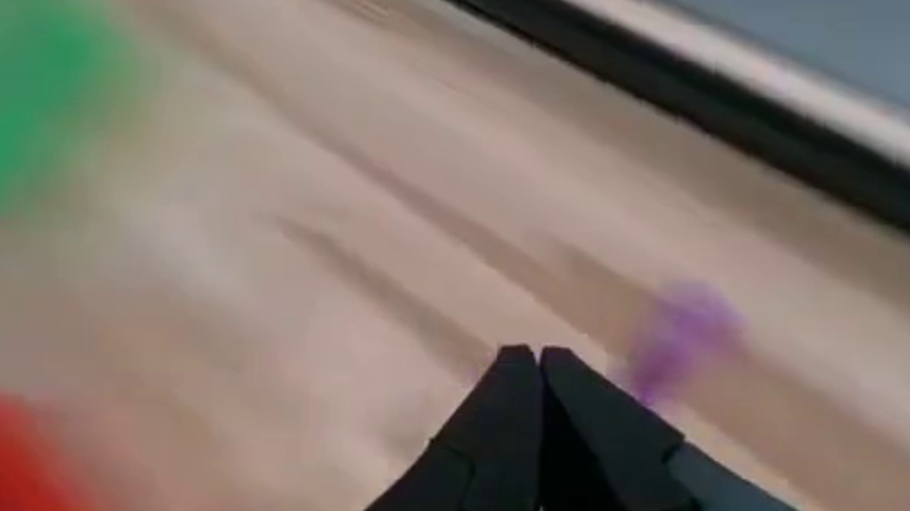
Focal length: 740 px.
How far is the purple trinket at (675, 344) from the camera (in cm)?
27.5
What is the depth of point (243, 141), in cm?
39.9
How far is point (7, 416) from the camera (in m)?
0.362
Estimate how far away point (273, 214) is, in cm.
37.4
